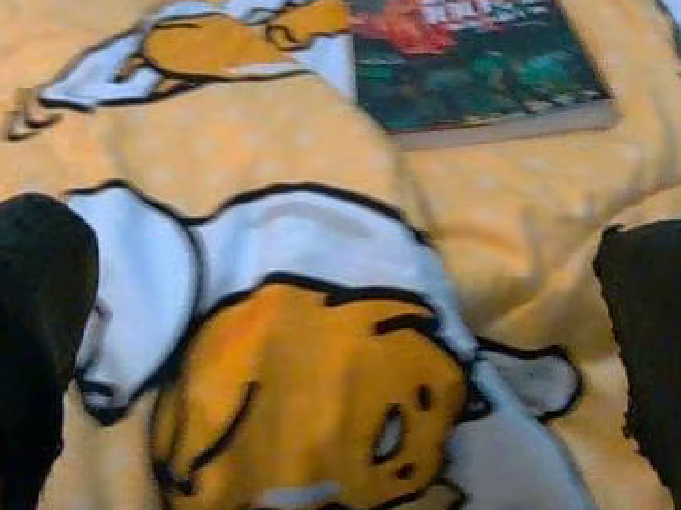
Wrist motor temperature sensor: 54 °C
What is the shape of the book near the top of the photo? Rectangular
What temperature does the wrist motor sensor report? 54 °C
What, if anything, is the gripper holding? The gripper does not appear to be holding anything.
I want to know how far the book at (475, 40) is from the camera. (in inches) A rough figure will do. 19in
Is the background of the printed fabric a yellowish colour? Yes, it is.
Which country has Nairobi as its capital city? Nairobi is the capital city of Kenya.
